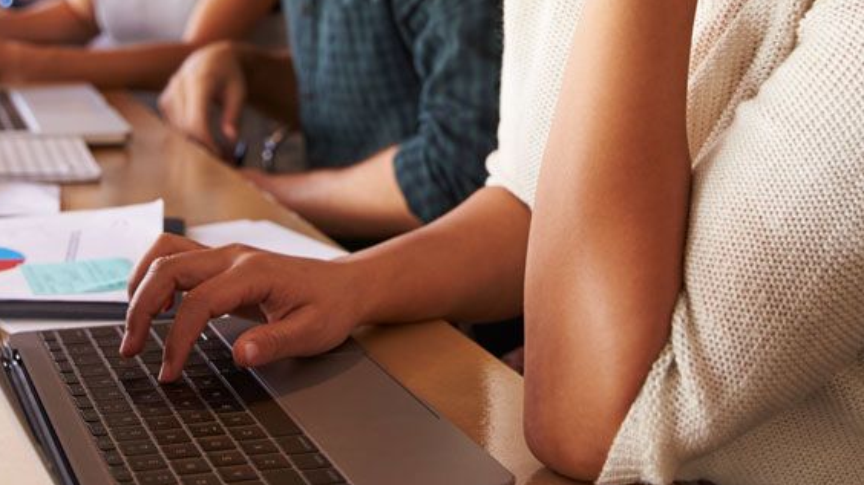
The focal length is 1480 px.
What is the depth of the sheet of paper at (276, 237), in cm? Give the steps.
Opposite edges: (186, 233), (345, 250)
True size ≈ 12.6 cm
Apparent size = √((345 - 186)² + (250 - 233)²) = 160 px
Depth = focal length · true size / apparent size = 1480 · 12.6 / 160 = 116.5 cm
